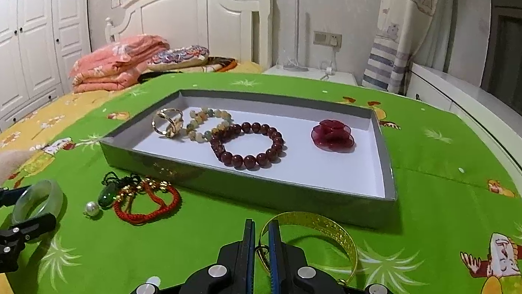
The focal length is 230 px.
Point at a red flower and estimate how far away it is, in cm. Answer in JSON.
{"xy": [333, 133], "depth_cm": 23.2}
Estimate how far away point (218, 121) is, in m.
0.296
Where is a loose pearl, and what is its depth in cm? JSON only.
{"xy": [91, 210], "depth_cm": 16.2}
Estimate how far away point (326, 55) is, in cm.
125.8
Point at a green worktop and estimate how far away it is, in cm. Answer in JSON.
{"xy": [425, 223], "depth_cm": 15.7}
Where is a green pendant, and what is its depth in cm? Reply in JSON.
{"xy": [107, 196], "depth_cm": 18.1}
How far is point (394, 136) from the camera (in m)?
0.277
